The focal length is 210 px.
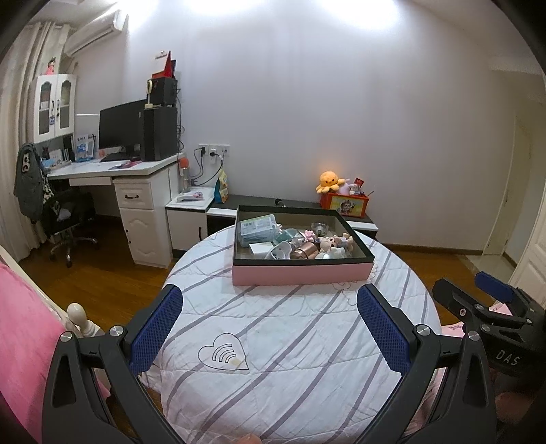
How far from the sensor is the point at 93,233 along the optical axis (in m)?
1.57

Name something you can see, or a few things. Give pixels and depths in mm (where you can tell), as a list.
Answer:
- striped white cloth (293,342): 270 mm
- monitor (119,130): 1244 mm
- white bedpost knob (77,313)
- copper cup (302,253): 400 mm
- clear packet (257,229)
- white mug (281,251): 407 mm

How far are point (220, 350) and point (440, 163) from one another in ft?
7.08

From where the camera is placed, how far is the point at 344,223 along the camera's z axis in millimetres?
527

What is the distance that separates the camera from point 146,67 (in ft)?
3.76

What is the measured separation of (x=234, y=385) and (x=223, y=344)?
6.7 centimetres

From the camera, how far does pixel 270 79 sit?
123.9 cm

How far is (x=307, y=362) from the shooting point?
0.783 feet

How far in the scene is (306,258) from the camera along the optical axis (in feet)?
1.31

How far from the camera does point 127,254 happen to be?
4.691 ft

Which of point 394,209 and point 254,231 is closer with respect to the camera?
point 254,231

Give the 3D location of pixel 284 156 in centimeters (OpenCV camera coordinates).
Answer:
(12.4, -50.7, 150.0)

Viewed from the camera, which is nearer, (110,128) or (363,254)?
(363,254)

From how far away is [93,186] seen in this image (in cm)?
159.1

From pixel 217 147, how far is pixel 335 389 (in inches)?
61.94

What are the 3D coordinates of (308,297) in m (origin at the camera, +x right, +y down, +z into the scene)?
(0.072, 0.130, 0.355)

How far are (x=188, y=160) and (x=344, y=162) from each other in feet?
3.98
